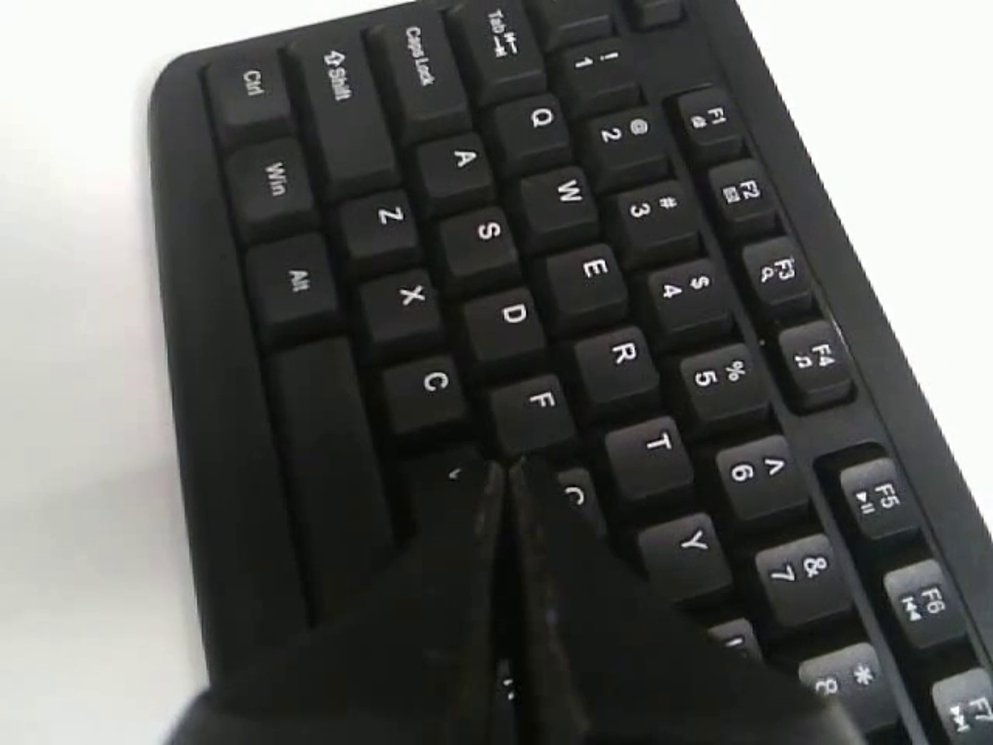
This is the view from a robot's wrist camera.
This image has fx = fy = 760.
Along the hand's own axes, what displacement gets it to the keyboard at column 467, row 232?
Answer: 0.7 centimetres left; 3.9 centimetres up; 5.6 centimetres forward
